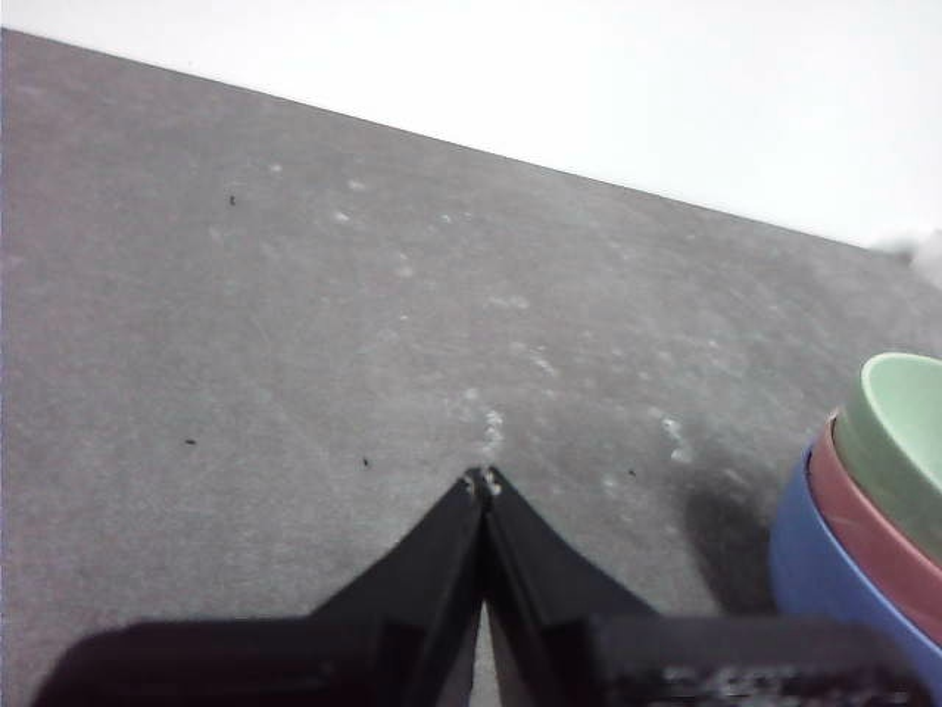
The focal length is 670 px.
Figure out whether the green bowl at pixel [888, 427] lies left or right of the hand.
right
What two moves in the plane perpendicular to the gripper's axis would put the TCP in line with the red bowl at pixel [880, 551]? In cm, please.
13.4 to the right, 7.0 down
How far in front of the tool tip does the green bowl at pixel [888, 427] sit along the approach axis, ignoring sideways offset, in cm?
9.4
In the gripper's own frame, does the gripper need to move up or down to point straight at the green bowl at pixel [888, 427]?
down
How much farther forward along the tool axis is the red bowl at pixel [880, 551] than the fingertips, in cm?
7.3
